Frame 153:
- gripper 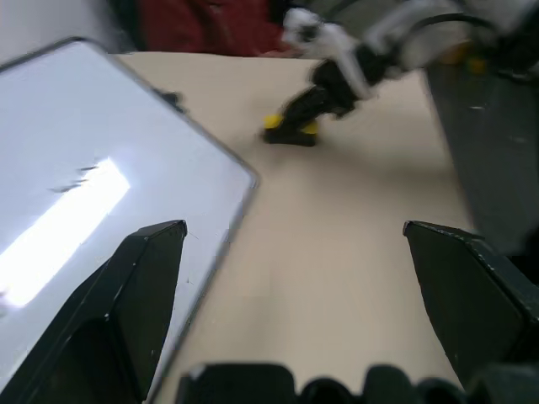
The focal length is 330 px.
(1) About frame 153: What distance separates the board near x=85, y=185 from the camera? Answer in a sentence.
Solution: From where the picture was taken, the board near x=85, y=185 is about 23.2 cm away.
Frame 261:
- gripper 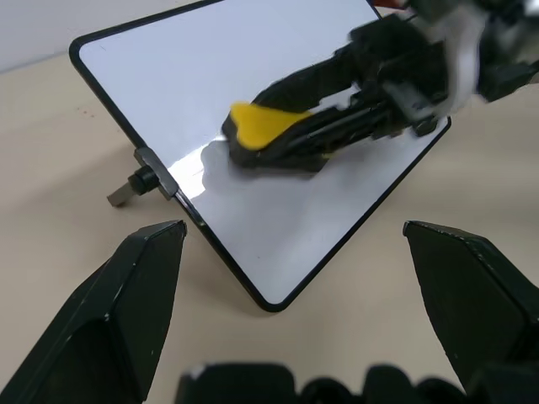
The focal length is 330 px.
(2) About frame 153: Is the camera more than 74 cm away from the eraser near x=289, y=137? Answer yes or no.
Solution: No.
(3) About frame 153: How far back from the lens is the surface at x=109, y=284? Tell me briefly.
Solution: The depth of the surface at x=109, y=284 is 6.4 cm.
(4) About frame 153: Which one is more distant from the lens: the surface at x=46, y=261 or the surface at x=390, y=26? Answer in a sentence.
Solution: Checking the surface at x=46, y=261 against the surface at x=390, y=26, the farther from the camera turns out to be the surface at x=390, y=26.
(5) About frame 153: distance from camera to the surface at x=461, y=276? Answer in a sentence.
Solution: Looking through the camera, the surface at x=461, y=276 is about 7.5 cm away.
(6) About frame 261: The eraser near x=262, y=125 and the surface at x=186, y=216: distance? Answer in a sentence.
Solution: The distance separating the eraser near x=262, y=125 and the surface at x=186, y=216 is roughly 11.9 cm.
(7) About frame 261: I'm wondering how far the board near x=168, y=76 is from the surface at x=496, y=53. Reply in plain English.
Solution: Straight-line distance, the surface at x=496, y=53 to the board near x=168, y=76: 19.0 cm.
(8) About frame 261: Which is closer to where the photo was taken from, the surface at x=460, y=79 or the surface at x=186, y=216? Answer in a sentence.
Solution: Of the surface at x=460, y=79 and the surface at x=186, y=216, the lower depth value goes to the surface at x=460, y=79.
